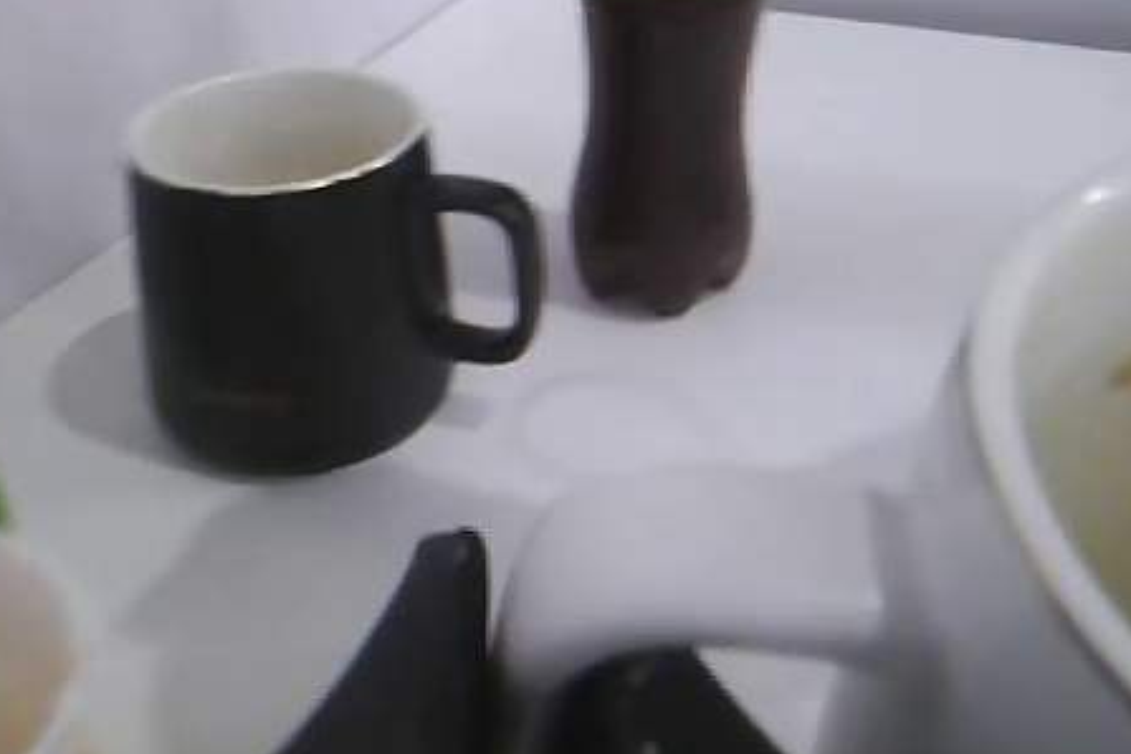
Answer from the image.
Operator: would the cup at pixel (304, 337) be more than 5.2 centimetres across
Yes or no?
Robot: Yes
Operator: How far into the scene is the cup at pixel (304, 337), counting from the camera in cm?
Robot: 32.3
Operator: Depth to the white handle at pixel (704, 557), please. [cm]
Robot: 8.8
